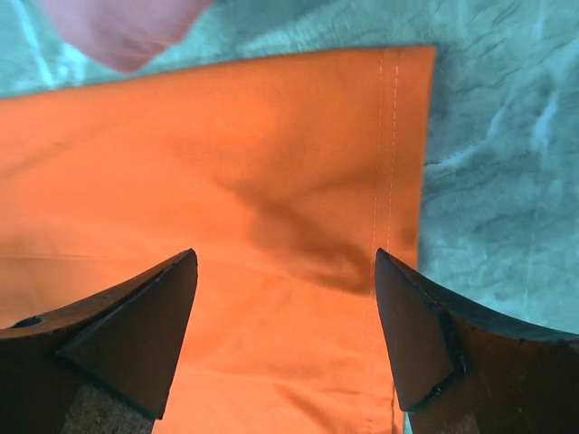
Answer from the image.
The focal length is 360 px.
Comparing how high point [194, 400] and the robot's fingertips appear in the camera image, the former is lower.
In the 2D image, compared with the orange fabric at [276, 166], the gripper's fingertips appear lower.
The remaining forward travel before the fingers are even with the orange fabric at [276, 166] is 44 mm.
